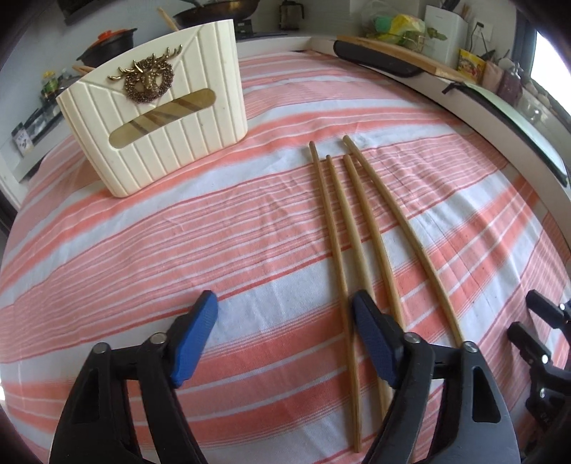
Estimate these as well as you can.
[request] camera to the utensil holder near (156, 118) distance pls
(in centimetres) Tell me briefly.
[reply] From the viewpoint of this photo, the utensil holder near (156, 118) is 13.7 centimetres away.
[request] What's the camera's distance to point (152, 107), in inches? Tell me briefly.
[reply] Measured from the camera, point (152, 107) is 5.0 inches away.
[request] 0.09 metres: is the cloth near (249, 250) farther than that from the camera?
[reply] Yes.
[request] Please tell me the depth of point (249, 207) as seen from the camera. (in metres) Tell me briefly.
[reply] Along the camera's viewing axis, point (249, 207) is 0.155 metres out.
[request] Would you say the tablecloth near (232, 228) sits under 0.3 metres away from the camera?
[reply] Yes.
